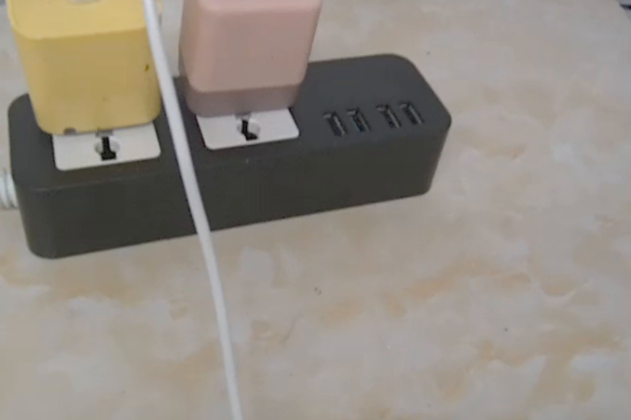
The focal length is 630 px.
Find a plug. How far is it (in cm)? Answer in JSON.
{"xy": [252, 27], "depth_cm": 18.8}
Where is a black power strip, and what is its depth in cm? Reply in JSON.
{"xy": [370, 116], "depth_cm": 21.9}
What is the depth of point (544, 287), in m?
0.22
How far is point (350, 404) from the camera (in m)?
0.19
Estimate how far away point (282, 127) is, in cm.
21.1
